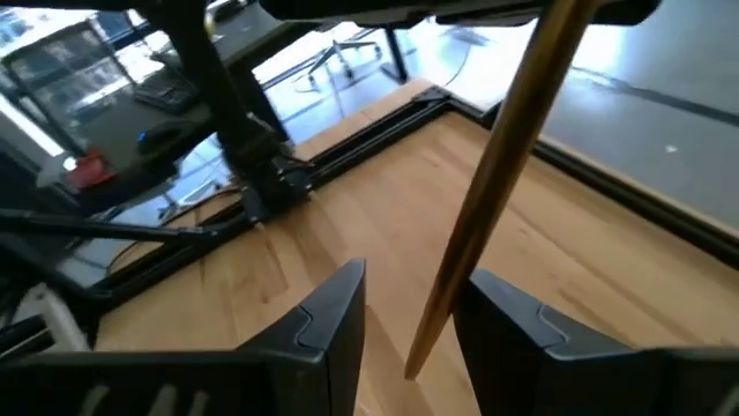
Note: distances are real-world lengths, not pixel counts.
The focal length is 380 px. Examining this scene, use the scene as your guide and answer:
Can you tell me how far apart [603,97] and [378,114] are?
1.757 meters

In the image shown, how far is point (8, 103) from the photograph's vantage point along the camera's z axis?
2.481 metres

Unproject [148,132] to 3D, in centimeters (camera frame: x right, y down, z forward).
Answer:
(-58.7, -20.2, 96.8)

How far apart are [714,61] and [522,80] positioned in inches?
103.30

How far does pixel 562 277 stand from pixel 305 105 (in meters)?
2.664

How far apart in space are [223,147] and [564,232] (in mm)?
491

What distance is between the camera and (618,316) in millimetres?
366

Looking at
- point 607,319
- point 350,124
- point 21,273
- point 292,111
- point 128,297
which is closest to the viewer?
point 607,319

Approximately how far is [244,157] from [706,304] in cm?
59.1

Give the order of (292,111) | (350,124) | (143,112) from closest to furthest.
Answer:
(350,124) → (143,112) → (292,111)

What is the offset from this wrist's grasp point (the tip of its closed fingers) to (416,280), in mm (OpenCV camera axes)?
(44, 71, 367)

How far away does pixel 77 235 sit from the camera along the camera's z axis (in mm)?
544

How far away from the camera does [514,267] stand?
1.451 ft

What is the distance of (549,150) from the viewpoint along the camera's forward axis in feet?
1.807

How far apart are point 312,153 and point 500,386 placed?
0.714m

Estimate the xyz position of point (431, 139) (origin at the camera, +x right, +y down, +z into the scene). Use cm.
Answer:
(10.5, -12.8, 68.2)

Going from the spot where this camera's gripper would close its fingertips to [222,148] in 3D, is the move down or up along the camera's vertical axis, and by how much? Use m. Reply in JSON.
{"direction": "up", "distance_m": 0.114}

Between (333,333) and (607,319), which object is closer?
(333,333)

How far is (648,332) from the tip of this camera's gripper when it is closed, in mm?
356

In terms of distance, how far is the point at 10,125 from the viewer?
8.339 ft

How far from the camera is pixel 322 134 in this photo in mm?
802

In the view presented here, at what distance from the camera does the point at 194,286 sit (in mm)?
609

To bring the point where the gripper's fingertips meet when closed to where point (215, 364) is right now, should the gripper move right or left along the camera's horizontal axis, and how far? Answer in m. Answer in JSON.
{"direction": "left", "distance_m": 0.025}

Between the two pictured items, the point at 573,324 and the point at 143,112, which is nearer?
the point at 573,324

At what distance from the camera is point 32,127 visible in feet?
8.464

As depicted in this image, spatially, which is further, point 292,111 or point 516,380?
point 292,111

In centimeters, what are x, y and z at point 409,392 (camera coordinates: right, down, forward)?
(3.6, 18.6, 38.1)
